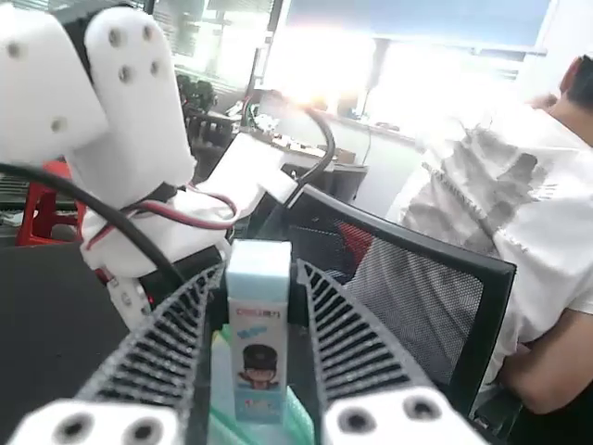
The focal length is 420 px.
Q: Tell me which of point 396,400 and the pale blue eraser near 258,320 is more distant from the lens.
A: pale blue eraser near 258,320
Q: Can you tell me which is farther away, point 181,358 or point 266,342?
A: point 266,342
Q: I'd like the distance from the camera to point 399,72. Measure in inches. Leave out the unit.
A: 93.8
